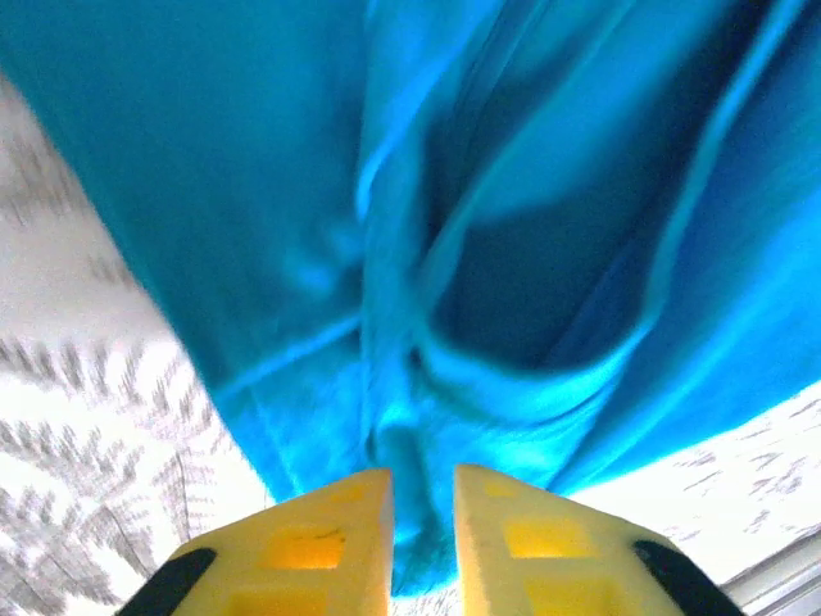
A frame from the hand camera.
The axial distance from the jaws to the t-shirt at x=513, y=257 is 5 cm.
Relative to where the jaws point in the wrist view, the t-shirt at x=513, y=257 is 3 cm up.
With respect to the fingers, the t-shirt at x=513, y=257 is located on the right.
